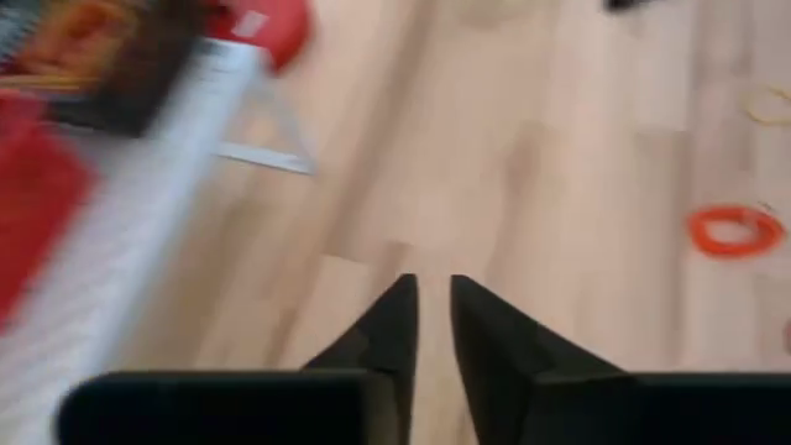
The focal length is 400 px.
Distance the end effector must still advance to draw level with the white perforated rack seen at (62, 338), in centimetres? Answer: 5.7 centimetres
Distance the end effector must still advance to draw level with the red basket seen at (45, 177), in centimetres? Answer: 8.1 centimetres
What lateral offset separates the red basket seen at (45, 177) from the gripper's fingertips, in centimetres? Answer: 17.2 centimetres to the left
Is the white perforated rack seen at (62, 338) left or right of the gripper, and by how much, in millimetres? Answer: 166 millimetres to the left
